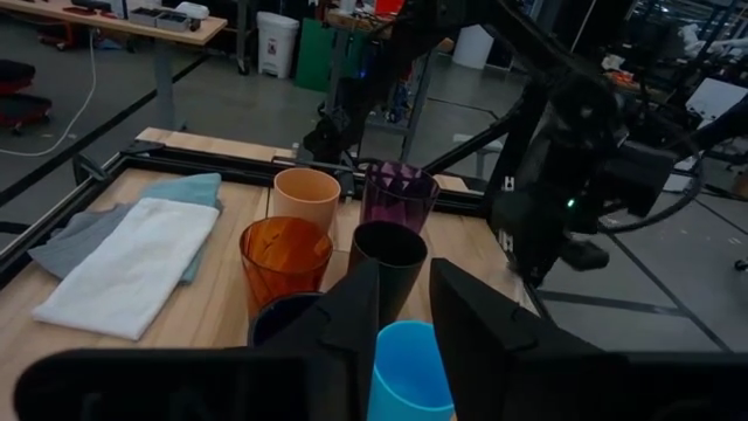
Query: State whether the fingertips appear to the right or left of the bright blue mug in the image.
Result: Left
Query: Determine if the black cup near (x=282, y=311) sits right or left of the bright blue mug in the picture.
Result: Left
Query: Is it true that advancing the gripper 3.7 inches would make its fingertips undershoot the black cup?
Result: Yes
Query: If the gripper were moved 5 inches forward, would its fingertips stop short of the bright blue mug?
Result: Yes
